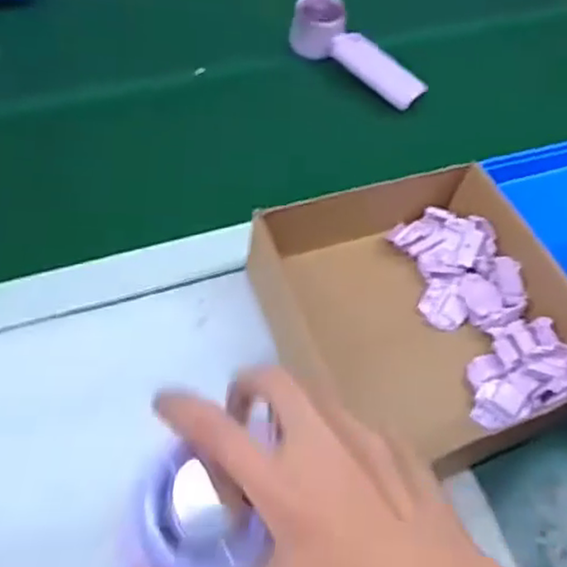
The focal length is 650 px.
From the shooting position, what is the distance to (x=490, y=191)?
0.526 m

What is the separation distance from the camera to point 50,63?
877 millimetres

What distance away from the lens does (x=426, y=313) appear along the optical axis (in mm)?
526

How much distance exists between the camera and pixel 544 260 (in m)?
0.500

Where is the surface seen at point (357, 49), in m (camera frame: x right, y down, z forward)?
(0.078, -0.245, 0.646)

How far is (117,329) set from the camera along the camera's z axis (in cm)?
51.2

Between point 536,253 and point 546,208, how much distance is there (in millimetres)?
208

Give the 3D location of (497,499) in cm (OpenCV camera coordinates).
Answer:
(14.5, 13.9, 47.5)

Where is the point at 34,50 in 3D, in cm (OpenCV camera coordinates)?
(-34.0, -31.9, 86.1)

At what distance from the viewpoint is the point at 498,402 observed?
48.5 centimetres

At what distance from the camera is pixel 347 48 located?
0.648 m

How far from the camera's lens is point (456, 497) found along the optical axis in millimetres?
466

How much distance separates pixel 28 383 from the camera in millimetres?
487
